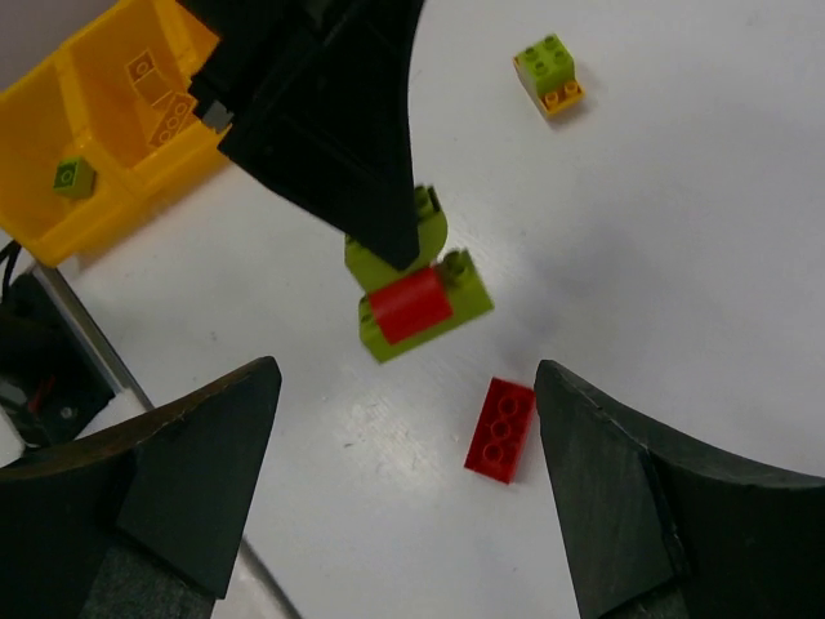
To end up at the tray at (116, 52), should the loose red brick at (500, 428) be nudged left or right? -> Left.
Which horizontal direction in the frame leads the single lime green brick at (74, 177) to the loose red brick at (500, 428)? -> Right.
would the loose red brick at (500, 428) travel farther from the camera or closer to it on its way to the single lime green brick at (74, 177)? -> Farther.
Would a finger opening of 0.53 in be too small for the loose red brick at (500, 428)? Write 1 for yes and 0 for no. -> 1
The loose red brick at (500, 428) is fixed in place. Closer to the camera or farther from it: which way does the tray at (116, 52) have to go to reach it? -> Closer.
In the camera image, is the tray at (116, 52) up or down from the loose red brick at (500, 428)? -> Up.
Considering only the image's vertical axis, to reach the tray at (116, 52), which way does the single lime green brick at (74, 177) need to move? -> Up.
